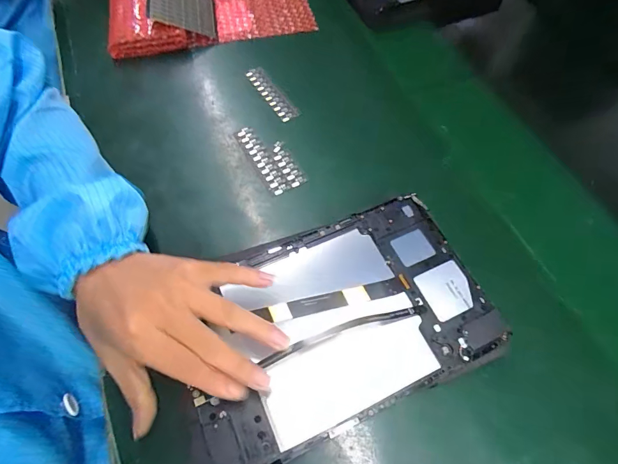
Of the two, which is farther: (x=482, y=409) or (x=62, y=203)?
(x=482, y=409)

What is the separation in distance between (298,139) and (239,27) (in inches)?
6.62

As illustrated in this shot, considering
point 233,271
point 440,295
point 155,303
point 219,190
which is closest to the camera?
point 155,303

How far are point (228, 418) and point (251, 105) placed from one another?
0.438 m

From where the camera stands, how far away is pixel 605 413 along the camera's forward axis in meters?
0.277

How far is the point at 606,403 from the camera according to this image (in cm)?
28.1

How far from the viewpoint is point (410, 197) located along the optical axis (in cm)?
33.7

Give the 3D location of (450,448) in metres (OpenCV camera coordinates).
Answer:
(0.103, 0.158, 0.266)

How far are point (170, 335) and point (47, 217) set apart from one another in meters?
0.120

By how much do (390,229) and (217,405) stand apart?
0.197 m

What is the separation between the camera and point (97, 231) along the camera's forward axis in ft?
0.835

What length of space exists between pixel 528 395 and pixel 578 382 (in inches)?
1.69

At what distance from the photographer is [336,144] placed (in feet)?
1.781

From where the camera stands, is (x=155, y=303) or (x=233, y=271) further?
(x=233, y=271)

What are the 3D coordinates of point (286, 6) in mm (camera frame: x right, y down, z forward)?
(-32, -317, 514)

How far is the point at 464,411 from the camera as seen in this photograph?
276 millimetres

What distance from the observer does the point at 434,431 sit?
0.271 metres

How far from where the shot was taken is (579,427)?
27.2cm

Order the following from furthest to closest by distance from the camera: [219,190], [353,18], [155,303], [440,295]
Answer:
1. [353,18]
2. [219,190]
3. [440,295]
4. [155,303]

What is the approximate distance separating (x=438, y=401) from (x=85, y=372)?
31.2 centimetres

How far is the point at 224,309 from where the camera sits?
24.8 centimetres

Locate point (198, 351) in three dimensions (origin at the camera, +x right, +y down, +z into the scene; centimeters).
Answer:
(-7.1, 7.7, 23.4)

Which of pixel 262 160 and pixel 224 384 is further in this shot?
pixel 262 160
